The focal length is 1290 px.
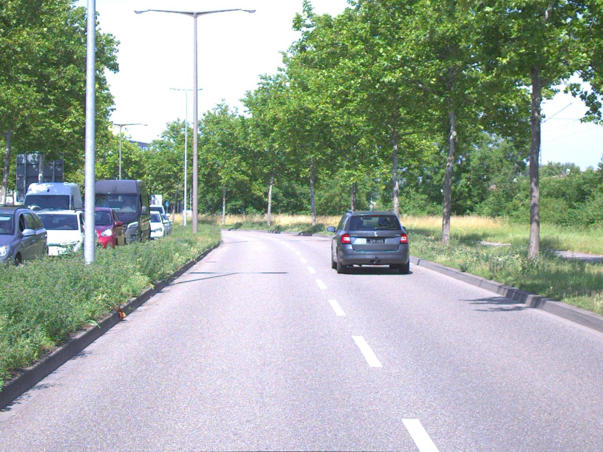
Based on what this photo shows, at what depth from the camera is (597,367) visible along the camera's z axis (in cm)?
1275

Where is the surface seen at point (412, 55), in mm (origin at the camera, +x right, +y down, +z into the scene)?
(3712, -5685, 43227)

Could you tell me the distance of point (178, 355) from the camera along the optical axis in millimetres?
13751

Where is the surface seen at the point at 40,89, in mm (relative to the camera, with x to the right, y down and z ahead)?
(-11313, -5903, 55851)

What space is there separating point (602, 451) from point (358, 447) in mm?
1574

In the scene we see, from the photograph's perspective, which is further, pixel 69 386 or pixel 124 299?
pixel 124 299

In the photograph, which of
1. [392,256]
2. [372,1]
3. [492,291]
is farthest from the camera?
[372,1]

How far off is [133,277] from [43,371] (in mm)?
7260

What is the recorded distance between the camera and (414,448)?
8.47 meters

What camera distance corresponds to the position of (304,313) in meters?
19.3

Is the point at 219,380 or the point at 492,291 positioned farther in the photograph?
the point at 492,291

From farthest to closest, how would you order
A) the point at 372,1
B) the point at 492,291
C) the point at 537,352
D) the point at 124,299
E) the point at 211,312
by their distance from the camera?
1. the point at 372,1
2. the point at 492,291
3. the point at 211,312
4. the point at 124,299
5. the point at 537,352

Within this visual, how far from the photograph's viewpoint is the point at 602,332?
1598 centimetres

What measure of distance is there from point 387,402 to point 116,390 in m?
2.35

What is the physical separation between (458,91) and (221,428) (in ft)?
119

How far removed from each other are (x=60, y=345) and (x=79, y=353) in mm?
460

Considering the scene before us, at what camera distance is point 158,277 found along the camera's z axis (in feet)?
74.4

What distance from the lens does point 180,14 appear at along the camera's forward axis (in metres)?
56.1

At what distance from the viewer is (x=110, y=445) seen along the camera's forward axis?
8519 mm

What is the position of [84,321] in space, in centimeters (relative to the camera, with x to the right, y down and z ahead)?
(-224, 98, 1331)

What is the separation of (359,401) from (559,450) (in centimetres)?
245

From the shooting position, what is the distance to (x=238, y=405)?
33.8ft

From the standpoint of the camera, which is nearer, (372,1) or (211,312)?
(211,312)
